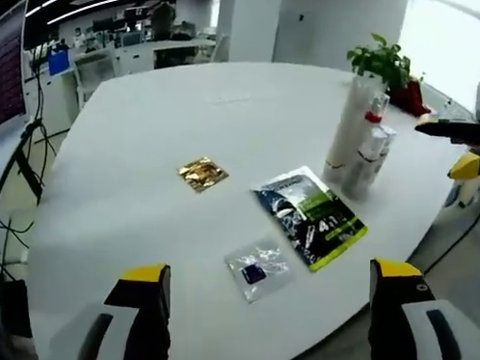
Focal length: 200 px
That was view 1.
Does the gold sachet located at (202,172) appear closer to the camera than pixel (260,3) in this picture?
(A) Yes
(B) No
A

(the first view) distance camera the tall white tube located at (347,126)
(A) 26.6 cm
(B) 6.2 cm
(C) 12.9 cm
A

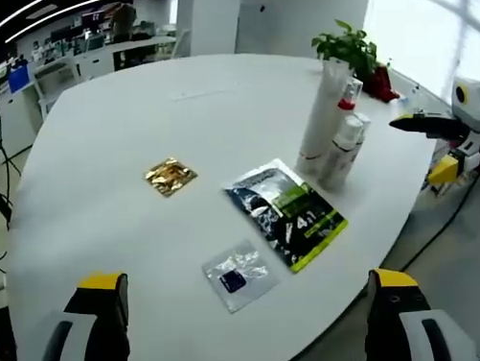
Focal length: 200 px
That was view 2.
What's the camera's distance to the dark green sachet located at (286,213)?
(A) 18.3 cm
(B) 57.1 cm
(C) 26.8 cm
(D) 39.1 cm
C

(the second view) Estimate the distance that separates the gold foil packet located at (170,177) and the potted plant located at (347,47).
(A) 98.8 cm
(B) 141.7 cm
A

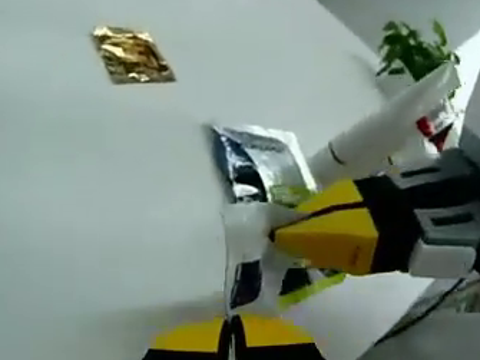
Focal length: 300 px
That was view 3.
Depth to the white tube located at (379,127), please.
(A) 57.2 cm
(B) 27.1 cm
B

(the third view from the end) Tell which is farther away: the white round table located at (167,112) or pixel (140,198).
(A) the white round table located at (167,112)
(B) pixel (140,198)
A

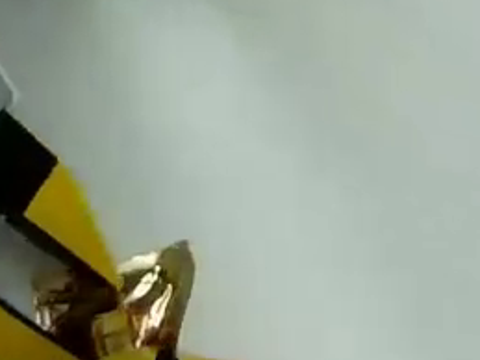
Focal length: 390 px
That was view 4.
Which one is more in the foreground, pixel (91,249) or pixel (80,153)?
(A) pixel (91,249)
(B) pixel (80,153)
A

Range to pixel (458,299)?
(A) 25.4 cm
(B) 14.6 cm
B

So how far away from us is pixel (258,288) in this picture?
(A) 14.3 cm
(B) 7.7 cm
A

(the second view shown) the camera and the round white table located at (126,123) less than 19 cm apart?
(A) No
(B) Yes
A

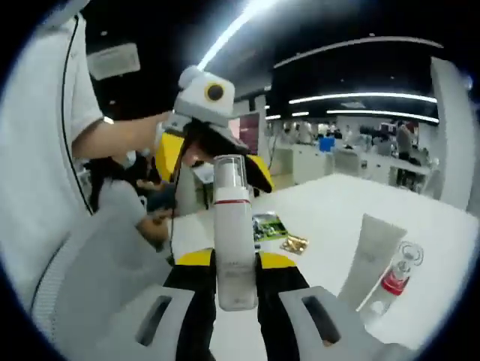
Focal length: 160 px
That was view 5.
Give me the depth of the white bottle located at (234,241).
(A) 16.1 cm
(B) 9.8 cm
B

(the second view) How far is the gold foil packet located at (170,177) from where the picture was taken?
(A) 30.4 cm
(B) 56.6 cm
A

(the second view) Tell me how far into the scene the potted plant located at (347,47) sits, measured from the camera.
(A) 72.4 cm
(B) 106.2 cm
A

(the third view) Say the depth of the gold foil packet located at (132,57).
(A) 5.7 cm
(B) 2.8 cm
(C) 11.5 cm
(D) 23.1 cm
D

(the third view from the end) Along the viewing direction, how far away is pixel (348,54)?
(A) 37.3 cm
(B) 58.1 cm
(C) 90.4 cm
C

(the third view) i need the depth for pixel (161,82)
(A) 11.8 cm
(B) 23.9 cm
B

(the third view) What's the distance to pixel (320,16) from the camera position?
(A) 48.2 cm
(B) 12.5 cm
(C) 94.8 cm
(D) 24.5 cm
C

